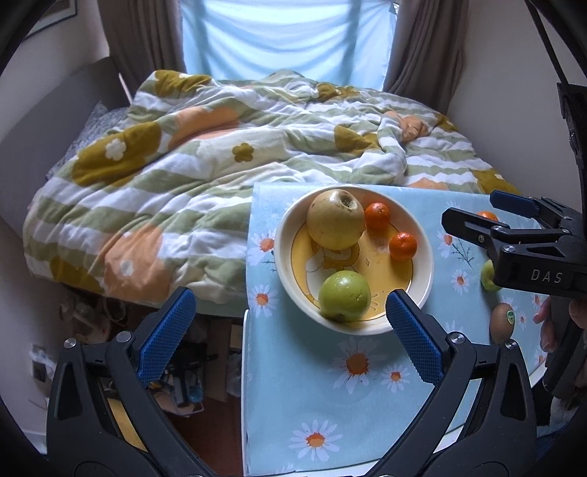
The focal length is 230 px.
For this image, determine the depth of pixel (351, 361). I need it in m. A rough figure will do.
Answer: 0.21 meters
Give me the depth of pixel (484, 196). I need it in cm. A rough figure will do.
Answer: 37 centimeters
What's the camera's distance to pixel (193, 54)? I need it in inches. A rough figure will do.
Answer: 40 inches
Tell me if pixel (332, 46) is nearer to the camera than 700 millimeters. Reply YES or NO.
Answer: NO
